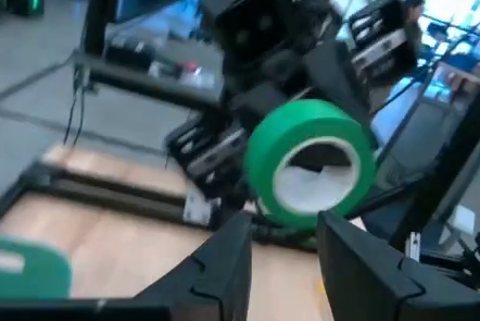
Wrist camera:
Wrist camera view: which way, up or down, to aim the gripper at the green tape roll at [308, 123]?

Up

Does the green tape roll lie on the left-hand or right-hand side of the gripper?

Right

